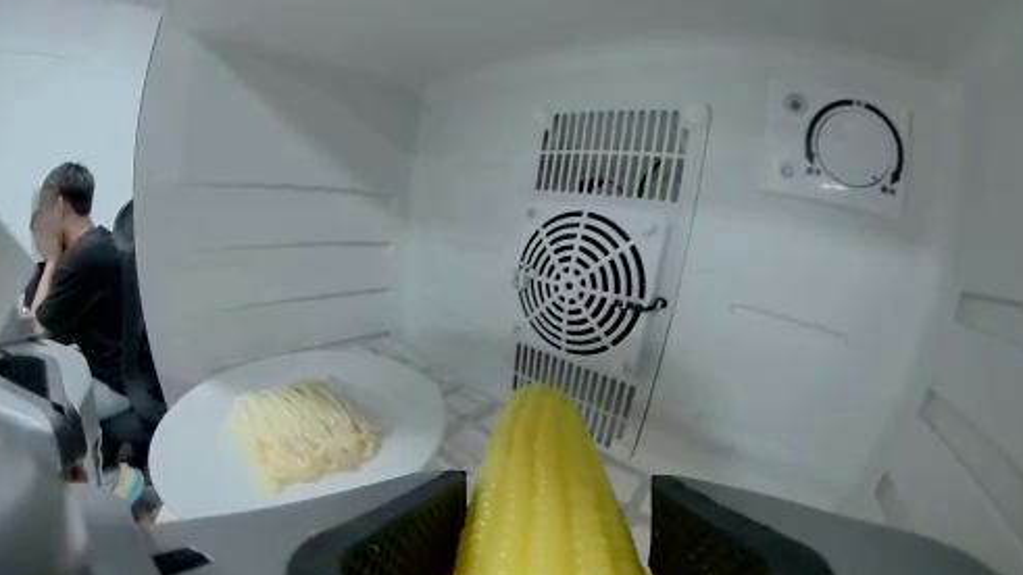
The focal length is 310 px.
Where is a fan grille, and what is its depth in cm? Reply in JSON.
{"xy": [588, 282], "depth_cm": 15.9}
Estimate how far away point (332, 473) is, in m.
0.107
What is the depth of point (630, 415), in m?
0.166
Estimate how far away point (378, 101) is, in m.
0.193
